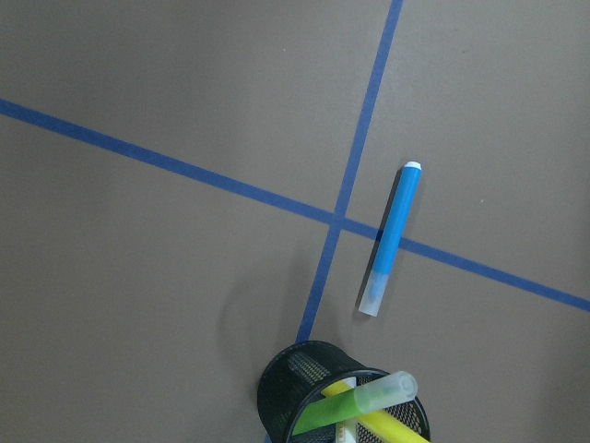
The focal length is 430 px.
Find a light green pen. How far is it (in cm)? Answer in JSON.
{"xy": [392, 389], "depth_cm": 22.0}
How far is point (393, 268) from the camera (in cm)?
33.6
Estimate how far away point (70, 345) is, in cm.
27.7
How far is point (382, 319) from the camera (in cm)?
33.1
